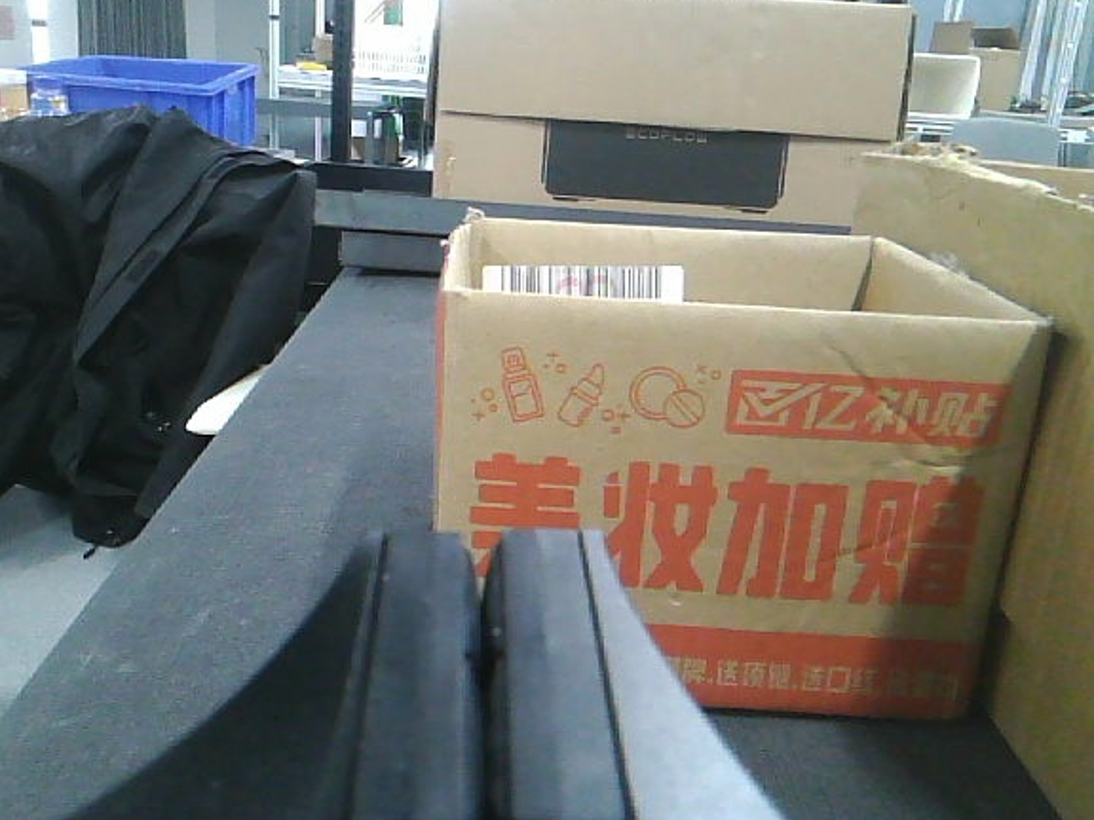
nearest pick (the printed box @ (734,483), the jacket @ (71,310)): printed box
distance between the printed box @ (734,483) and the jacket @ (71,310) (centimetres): 92.6
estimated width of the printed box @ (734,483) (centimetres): 20.2
